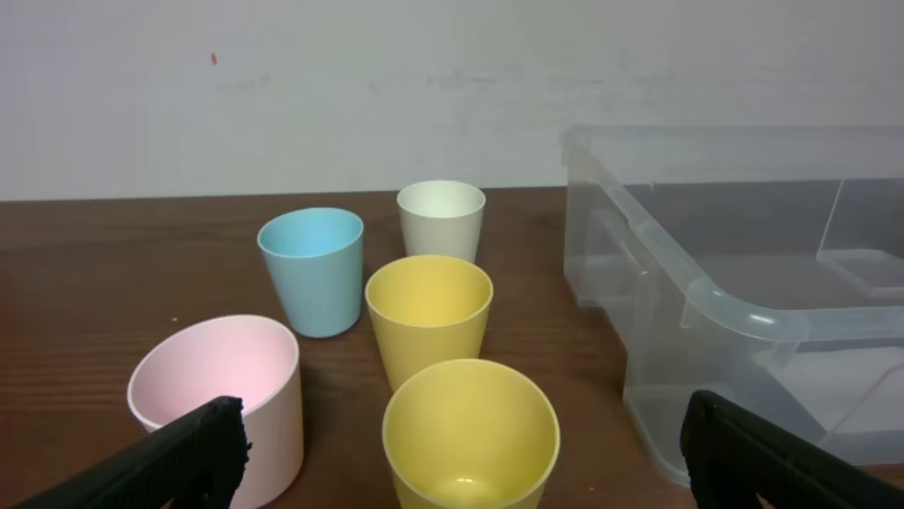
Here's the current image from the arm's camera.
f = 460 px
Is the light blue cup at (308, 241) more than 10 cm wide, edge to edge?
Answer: No.
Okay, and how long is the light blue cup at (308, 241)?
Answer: I'd guess 10.0 cm.
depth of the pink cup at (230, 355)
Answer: The depth is 25.8 cm.
